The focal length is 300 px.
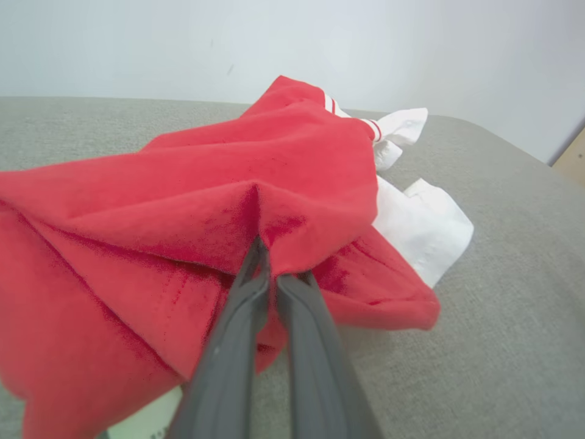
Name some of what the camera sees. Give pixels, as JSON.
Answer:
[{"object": "red garment", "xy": [122, 200]}]

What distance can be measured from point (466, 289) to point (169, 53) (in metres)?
0.50

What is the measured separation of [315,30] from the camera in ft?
1.71

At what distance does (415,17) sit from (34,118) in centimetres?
64.6

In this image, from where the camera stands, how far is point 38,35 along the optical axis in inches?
14.50

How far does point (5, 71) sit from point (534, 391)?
0.65m

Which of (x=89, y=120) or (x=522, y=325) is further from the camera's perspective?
(x=89, y=120)

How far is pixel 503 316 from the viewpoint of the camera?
0.628ft

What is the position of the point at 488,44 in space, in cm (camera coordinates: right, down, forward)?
(43.9, -39.2, 68.8)

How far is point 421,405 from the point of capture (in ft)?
0.45

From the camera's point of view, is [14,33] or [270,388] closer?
[270,388]

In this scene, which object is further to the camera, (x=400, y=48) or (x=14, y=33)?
(x=400, y=48)

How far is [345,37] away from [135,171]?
21.33 inches

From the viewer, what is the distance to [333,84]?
1.963ft

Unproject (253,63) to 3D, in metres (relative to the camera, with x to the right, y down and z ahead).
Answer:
(-0.067, -0.270, 0.514)

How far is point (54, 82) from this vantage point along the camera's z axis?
0.41m

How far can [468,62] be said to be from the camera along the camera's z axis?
69.6 centimetres

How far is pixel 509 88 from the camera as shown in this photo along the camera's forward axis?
0.80 m
